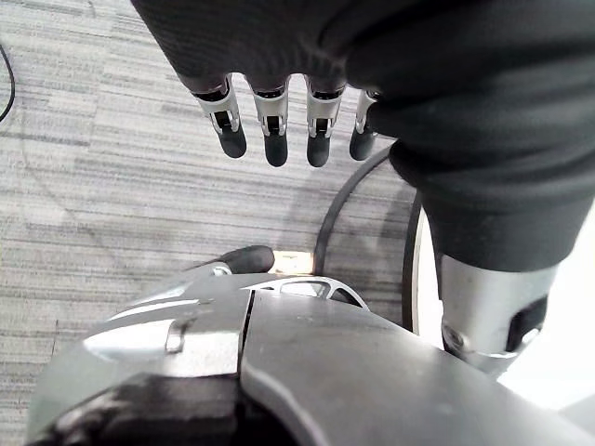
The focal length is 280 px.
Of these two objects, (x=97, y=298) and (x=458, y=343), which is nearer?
(x=458, y=343)

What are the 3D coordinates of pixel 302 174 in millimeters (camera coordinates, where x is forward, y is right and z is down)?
(642, -7, -131)

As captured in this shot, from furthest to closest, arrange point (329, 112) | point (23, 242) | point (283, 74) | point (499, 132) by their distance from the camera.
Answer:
point (23, 242), point (329, 112), point (283, 74), point (499, 132)

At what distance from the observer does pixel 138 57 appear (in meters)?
0.593

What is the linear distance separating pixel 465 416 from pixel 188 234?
22.60 inches

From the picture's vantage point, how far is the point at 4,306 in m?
0.497

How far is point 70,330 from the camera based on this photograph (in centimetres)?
51.0

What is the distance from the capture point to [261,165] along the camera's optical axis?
0.622 meters

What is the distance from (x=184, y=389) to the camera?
10.3 centimetres

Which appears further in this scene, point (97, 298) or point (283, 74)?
point (97, 298)

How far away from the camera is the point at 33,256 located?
0.515m

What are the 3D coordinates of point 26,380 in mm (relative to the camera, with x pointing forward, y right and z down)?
(488, -494, 264)

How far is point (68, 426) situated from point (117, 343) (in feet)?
0.117

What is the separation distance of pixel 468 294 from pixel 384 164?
2.182 feet

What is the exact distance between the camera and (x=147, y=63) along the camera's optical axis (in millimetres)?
595

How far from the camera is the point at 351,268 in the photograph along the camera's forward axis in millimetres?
637

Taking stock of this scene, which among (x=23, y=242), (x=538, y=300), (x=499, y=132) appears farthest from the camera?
(x=23, y=242)

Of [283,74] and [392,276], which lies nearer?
[283,74]

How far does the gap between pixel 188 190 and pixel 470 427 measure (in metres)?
0.601

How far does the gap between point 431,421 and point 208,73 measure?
12.4cm

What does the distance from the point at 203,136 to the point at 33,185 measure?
327 mm

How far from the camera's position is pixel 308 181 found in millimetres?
643

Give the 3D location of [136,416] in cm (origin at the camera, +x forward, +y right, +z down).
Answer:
(9.7, -5.9, 6.4)
